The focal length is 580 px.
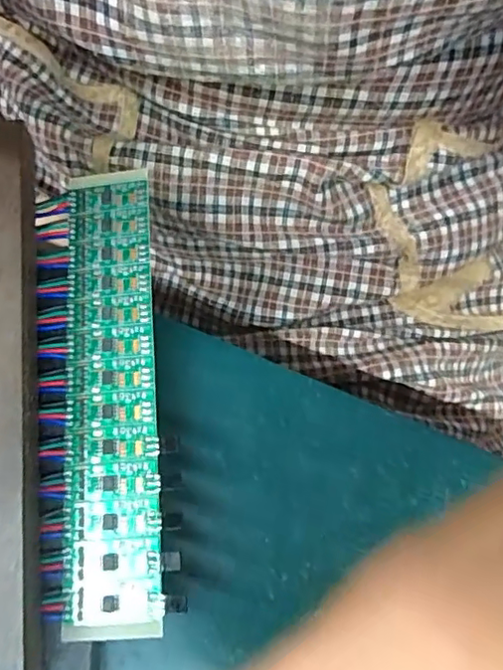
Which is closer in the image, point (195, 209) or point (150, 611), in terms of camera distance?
point (150, 611)

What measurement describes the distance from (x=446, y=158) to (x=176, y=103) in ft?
0.426

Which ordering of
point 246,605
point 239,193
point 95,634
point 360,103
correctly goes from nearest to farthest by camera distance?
point 95,634 < point 246,605 < point 360,103 < point 239,193

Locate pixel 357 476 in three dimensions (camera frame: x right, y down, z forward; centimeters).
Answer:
(3.9, 5.2, 22.4)

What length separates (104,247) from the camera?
218mm

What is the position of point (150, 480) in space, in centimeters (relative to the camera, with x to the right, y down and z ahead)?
(-3.4, 4.8, 19.5)

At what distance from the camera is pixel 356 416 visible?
22.9 centimetres

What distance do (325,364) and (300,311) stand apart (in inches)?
1.22

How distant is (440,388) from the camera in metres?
0.320

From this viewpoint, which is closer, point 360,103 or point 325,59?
point 325,59

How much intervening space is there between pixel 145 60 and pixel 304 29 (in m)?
0.065

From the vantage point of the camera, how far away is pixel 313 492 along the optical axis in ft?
0.724

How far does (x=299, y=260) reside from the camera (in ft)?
1.021

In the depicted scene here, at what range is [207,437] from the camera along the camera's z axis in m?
0.222

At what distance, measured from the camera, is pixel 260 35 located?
0.190m

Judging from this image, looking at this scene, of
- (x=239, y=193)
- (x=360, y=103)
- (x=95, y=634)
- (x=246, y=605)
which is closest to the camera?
(x=95, y=634)

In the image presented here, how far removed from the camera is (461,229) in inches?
11.51

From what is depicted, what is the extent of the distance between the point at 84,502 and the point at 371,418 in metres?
0.111

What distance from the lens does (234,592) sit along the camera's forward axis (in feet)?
0.686

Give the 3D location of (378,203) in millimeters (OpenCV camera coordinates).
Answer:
(63, -66, 287)

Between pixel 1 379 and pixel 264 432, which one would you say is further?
pixel 264 432

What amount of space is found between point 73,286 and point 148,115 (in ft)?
0.374

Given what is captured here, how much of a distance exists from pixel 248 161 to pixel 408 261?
0.096m
